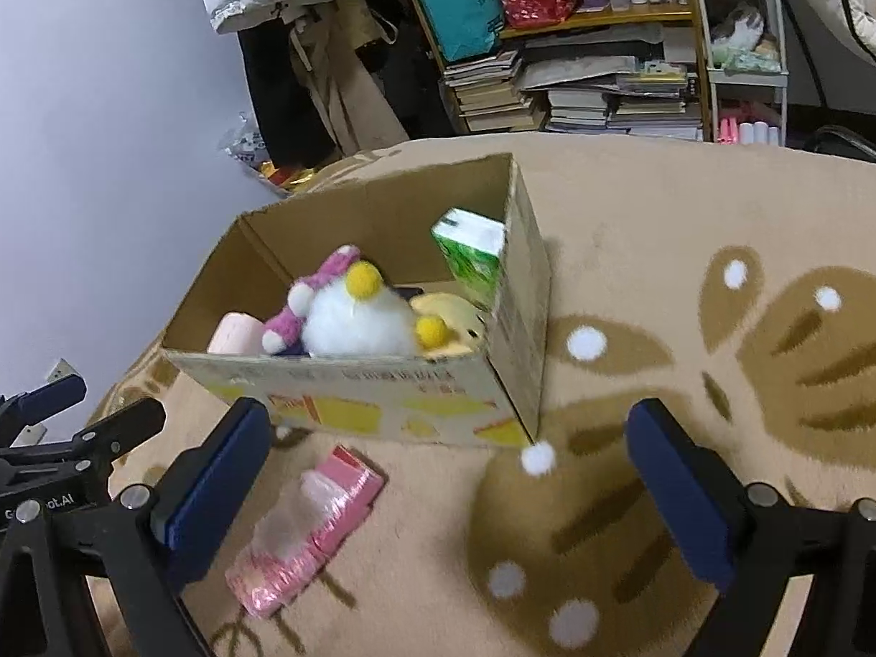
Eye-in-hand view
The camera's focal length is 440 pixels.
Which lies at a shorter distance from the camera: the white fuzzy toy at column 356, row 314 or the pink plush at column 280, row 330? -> the white fuzzy toy
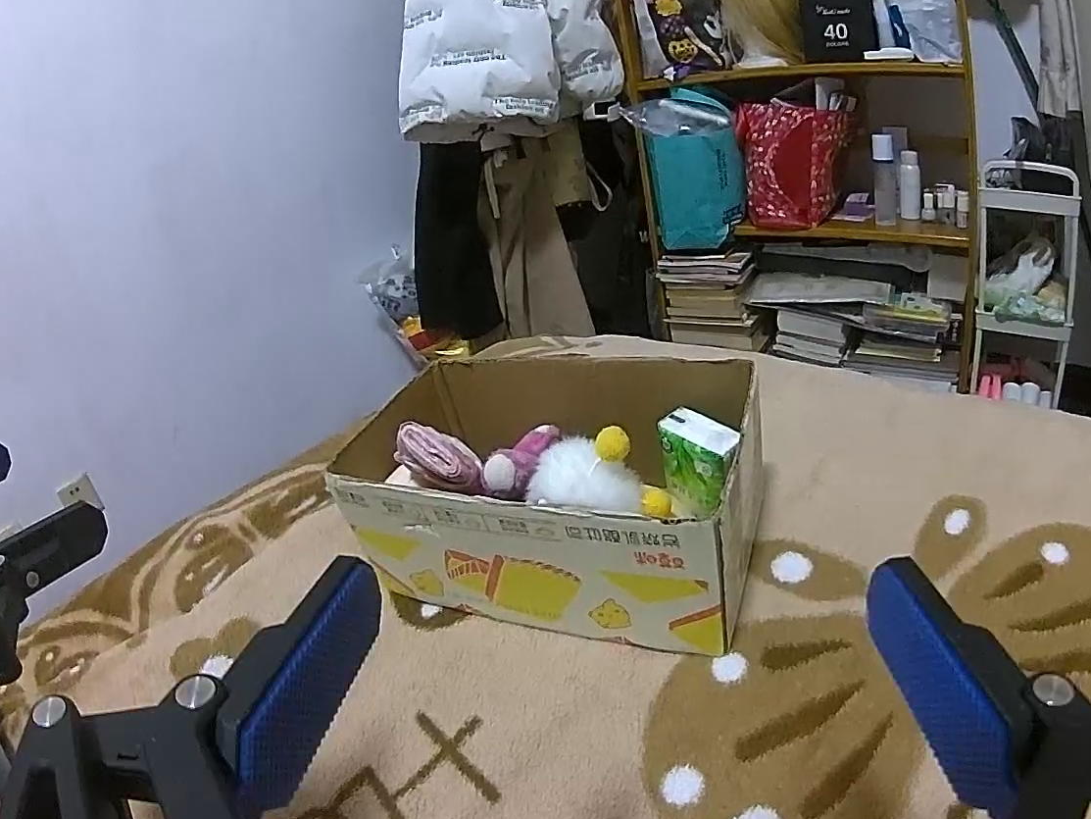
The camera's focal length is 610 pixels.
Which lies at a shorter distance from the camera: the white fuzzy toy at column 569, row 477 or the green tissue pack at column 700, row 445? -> the white fuzzy toy
